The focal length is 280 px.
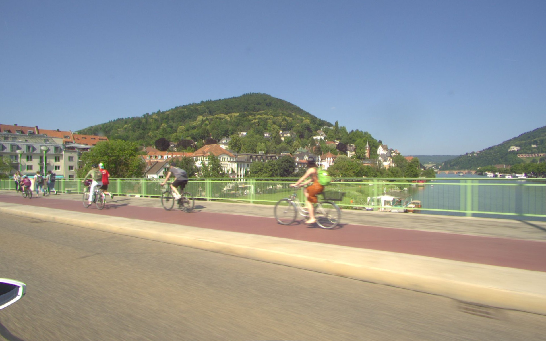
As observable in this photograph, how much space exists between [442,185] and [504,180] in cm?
140

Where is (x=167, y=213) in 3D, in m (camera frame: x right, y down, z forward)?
(-3.55, 1.23, 9.42)

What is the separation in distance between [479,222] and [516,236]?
1.47m

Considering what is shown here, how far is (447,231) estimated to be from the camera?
243 inches

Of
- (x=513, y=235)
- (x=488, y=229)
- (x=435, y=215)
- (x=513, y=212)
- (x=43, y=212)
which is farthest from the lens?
(x=43, y=212)

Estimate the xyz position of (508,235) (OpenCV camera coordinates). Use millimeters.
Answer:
(4818, 1183, 5734)

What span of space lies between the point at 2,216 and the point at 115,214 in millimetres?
5257

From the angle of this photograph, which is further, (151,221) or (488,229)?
(151,221)

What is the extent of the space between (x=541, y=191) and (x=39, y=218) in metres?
15.4

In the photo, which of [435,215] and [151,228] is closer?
[151,228]

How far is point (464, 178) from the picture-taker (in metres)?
7.75

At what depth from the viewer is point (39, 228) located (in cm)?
821

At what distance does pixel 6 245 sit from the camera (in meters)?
6.12

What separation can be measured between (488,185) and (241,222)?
6679mm

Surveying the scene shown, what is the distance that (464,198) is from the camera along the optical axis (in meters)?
7.73

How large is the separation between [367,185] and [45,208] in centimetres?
1249

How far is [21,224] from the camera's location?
8.83 metres

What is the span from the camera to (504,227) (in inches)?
256

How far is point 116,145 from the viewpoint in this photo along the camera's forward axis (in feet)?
206

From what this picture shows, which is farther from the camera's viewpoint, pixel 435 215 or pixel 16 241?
pixel 435 215

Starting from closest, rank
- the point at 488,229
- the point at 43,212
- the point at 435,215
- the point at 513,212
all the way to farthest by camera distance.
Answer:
the point at 488,229 → the point at 513,212 → the point at 435,215 → the point at 43,212

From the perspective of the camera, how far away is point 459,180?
25.6ft

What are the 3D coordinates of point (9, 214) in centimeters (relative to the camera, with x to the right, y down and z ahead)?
(-1064, 151, 1127)
